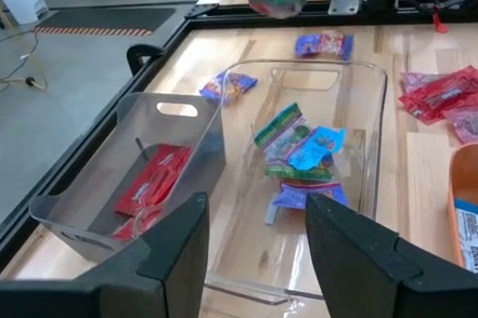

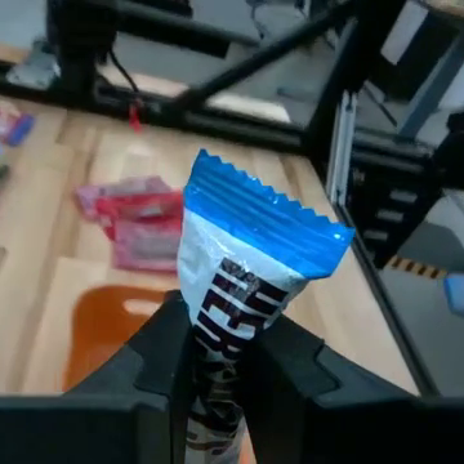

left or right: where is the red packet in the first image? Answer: Right.
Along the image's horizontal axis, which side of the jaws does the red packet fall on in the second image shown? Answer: Left.
